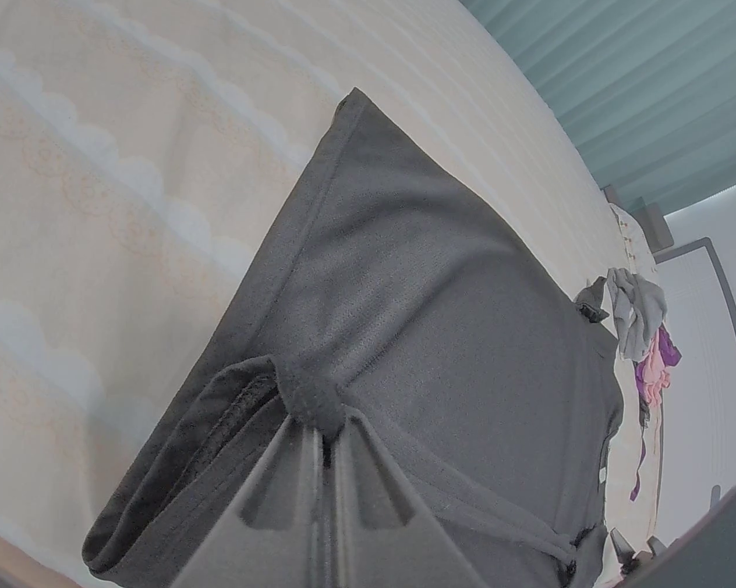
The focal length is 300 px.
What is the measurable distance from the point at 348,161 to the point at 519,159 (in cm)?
36.4

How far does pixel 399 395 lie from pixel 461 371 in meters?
0.06

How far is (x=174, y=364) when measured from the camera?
0.10 metres

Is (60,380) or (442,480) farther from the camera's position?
(442,480)

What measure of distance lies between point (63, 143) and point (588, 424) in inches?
20.86

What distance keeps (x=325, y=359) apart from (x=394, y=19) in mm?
445

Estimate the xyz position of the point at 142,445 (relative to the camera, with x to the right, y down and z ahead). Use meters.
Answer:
(-0.078, 0.057, 0.084)

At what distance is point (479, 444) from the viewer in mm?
187

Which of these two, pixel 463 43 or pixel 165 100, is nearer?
pixel 165 100

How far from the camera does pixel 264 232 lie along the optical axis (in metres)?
0.13

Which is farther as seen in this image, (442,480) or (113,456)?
(442,480)

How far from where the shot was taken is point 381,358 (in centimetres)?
15.3

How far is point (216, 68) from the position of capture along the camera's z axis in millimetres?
132

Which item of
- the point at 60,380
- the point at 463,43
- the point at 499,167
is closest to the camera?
the point at 60,380

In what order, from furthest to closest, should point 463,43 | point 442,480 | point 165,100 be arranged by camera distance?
point 463,43 > point 442,480 > point 165,100

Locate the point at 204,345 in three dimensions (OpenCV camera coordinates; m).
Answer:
(-0.064, 0.022, 0.108)

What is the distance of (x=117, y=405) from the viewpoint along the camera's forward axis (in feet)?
0.27

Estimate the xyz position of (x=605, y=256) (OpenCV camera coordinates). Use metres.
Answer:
(0.651, -0.085, 0.711)

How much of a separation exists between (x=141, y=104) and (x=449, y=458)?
252mm

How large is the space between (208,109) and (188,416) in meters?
0.15

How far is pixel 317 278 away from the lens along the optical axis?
0.14 meters

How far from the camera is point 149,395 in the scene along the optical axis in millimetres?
91

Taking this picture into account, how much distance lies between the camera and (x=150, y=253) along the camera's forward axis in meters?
0.10
